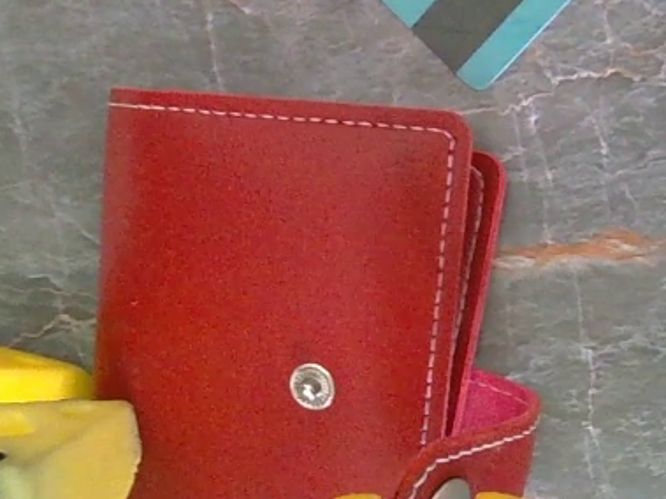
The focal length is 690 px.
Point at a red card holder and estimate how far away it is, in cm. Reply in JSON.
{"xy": [297, 255], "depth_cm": 12.2}
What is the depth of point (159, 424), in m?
0.135
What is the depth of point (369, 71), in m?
0.134
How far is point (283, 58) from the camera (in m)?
0.138
